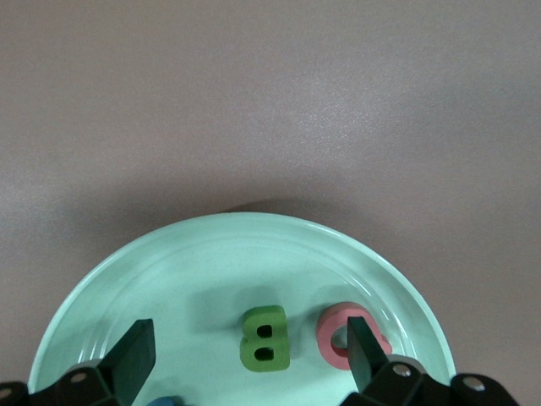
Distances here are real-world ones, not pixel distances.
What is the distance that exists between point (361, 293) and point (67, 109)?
17.1cm

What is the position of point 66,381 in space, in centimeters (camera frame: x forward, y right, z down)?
(10.1, -6.4, 5.5)

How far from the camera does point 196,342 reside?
0.169m

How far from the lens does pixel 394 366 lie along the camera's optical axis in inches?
4.15

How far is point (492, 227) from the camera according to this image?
0.554ft

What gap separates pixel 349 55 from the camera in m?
0.158

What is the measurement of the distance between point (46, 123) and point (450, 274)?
21.8cm

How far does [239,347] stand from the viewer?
0.170m

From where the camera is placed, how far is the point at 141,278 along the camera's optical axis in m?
0.160

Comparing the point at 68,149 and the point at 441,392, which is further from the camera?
the point at 68,149

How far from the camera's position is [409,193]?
0.166 meters

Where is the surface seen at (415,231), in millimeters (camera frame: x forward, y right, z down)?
(168, 74, 14)

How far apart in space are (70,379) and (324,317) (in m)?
0.110

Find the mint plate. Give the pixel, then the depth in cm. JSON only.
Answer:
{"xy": [170, 263], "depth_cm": 16.0}

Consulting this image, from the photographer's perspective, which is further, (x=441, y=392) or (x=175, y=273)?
(x=175, y=273)

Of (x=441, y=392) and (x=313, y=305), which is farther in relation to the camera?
(x=313, y=305)

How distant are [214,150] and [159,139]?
2.8 cm

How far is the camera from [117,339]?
165 mm
